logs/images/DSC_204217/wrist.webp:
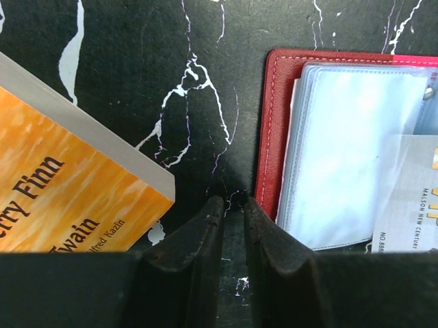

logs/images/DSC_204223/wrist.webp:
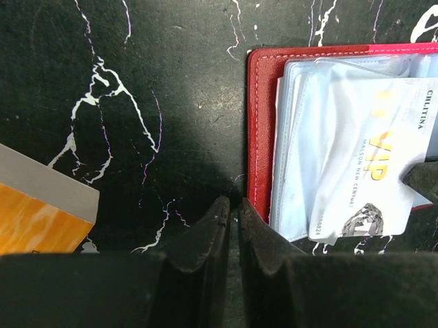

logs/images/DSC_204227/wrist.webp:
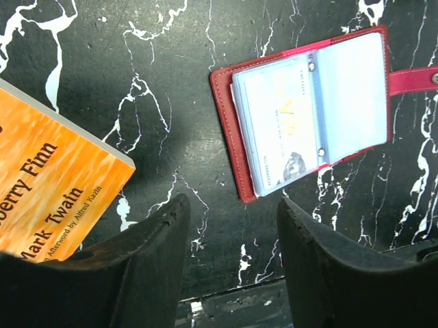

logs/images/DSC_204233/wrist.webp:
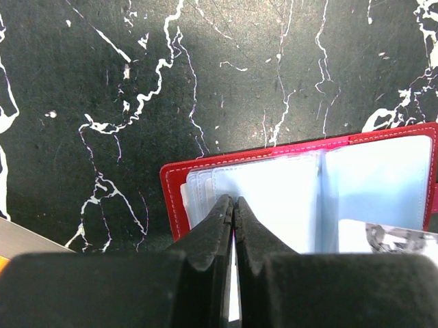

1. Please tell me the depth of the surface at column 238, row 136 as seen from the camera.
Around 15.0 centimeters
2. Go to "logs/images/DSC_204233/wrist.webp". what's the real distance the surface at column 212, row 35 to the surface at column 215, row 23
Around 0.5 centimeters
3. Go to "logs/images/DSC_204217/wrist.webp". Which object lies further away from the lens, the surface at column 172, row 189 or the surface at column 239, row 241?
The surface at column 239, row 241
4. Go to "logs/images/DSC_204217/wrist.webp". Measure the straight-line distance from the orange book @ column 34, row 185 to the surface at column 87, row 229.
Around 2.6 centimeters
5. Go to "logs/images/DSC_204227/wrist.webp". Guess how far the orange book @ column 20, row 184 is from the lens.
Around 16.2 centimeters
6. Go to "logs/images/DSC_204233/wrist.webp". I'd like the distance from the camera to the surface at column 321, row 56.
Around 14.1 centimeters
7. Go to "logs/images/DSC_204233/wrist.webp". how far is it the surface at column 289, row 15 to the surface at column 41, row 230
Around 16.1 centimeters
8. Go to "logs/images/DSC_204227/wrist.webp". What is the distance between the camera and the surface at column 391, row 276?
Around 4.1 centimeters
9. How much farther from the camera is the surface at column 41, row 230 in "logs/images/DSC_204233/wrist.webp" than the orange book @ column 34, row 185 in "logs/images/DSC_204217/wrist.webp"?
4.5 centimeters
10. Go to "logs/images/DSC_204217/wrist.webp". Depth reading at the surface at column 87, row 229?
Around 12.1 centimeters
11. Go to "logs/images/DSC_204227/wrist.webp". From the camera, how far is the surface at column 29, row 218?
Around 16.8 centimeters
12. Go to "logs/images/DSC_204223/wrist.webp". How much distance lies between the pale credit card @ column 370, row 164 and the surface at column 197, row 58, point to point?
Around 9.3 centimeters
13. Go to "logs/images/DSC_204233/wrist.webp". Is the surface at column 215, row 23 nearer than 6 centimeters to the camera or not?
No
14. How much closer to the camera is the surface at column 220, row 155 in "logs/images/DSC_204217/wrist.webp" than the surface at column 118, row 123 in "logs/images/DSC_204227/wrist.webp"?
5.1 centimeters
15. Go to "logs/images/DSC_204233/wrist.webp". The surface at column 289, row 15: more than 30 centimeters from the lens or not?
No
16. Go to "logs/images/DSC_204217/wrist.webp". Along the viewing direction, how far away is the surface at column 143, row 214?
Around 12.0 centimeters
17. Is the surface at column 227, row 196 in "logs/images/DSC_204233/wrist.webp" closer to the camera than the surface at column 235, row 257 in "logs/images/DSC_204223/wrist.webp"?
Yes
